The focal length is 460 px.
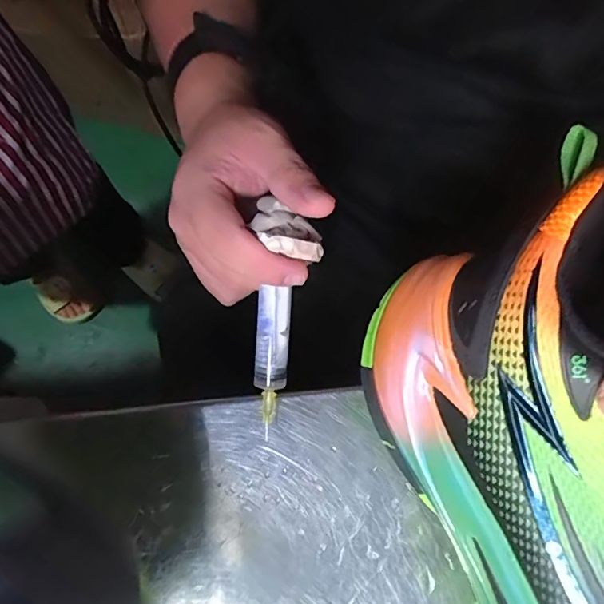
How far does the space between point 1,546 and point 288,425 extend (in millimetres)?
147

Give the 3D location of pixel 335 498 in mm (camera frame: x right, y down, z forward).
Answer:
(18, 107, 250)

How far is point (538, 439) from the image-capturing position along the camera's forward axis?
0.543 ft

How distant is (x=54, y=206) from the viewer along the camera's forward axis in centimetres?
63.1

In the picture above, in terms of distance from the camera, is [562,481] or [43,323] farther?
[43,323]

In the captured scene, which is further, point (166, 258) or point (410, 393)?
point (166, 258)

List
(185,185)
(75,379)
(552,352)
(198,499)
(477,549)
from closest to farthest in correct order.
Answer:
(552,352) < (477,549) < (185,185) < (198,499) < (75,379)

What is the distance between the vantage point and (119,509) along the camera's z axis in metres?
0.24

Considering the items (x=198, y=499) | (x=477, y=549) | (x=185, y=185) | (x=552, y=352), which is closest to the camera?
(x=552, y=352)

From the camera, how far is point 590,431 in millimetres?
157

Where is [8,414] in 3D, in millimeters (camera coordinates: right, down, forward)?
(-583, 223, 915)

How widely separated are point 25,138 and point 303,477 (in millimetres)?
488

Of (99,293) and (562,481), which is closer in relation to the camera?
(562,481)

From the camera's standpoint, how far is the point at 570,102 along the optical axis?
0.26 meters

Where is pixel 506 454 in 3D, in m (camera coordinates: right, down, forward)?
(0.076, 0.056, 0.171)

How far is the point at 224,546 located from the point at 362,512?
0.08 m

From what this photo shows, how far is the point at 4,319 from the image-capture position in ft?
3.41

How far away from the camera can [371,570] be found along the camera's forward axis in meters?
0.24

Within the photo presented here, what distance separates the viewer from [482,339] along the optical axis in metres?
0.17

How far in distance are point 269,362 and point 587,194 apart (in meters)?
0.15

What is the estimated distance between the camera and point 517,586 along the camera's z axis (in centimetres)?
17.2

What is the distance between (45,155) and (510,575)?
1.998 feet

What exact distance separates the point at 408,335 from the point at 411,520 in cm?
11.9
